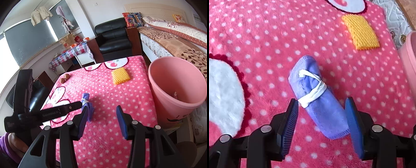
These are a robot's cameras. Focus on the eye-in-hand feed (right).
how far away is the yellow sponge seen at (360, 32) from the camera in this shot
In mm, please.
The camera is 232 millimetres from the yellow sponge seen at (360, 32).
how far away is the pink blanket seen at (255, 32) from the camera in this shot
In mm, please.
The camera is 187 millimetres from the pink blanket seen at (255, 32).
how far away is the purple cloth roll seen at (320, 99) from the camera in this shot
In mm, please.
The camera is 148 millimetres from the purple cloth roll seen at (320, 99).
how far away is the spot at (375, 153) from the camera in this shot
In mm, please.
The camera is 66 millimetres from the spot at (375, 153).
